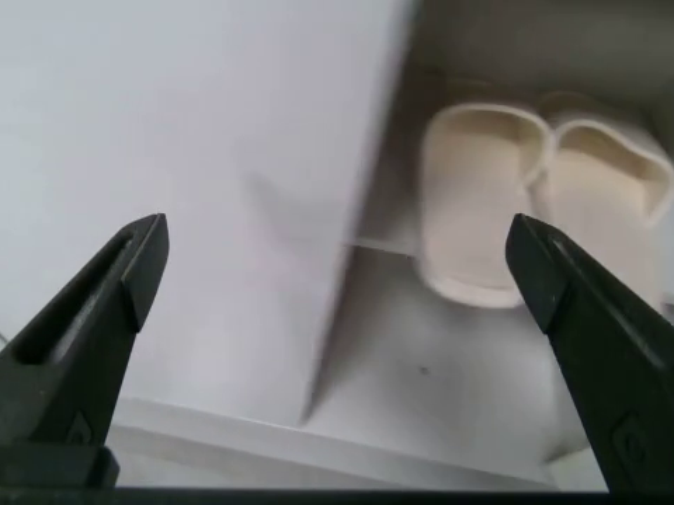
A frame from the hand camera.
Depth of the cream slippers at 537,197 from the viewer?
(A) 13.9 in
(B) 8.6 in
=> (A) 13.9 in
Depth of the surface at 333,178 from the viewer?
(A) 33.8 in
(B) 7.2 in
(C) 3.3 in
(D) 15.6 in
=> (B) 7.2 in
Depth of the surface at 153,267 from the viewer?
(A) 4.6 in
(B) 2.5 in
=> (A) 4.6 in
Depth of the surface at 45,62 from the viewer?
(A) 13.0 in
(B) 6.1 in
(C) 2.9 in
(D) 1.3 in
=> (B) 6.1 in
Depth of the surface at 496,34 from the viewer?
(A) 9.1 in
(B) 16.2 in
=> (B) 16.2 in
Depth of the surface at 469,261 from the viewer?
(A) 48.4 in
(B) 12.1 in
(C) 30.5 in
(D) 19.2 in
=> (B) 12.1 in
